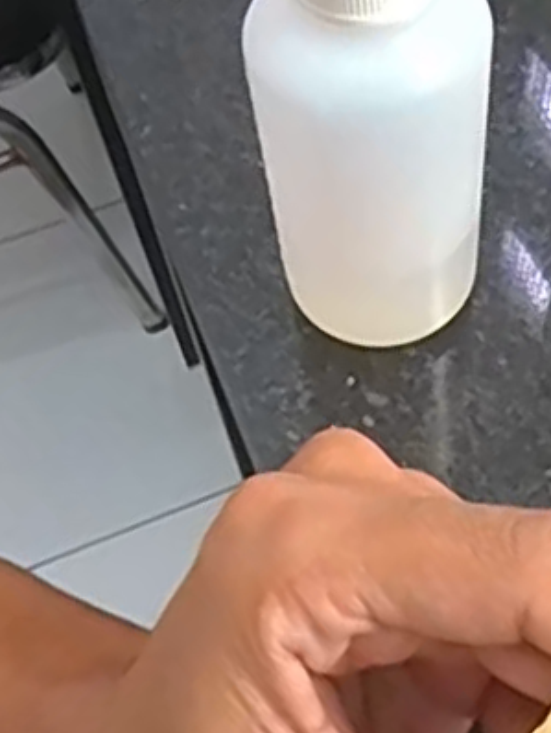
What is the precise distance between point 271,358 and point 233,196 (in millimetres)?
51

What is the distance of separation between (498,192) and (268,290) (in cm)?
6.8

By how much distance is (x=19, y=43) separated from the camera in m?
0.85

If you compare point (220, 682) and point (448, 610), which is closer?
point (448, 610)

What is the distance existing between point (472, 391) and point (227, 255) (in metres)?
0.07

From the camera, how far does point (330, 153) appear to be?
20.5 cm

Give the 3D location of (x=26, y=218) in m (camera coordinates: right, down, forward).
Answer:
(-0.294, -0.178, 1.286)

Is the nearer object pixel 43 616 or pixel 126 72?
pixel 43 616

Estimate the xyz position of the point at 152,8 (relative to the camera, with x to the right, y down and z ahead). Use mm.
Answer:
(-38, -111, 328)

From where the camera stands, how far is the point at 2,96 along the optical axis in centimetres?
87.3

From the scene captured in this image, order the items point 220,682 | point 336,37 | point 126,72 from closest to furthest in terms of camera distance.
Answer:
point 220,682 → point 336,37 → point 126,72

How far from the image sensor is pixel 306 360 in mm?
262

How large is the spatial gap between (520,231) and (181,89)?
10.8 cm

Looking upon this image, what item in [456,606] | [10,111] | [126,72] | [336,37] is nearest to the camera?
[456,606]

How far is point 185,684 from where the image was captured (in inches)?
6.50

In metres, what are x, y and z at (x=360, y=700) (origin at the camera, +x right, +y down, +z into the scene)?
(0.015, 0.059, 0.192)

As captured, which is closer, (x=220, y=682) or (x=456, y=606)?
(x=456, y=606)

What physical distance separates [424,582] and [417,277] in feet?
0.35

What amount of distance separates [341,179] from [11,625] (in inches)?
4.84

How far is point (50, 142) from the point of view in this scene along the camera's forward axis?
897mm

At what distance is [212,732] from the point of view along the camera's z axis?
0.16 meters

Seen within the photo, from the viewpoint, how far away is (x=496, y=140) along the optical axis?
288 mm

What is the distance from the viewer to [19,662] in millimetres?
234
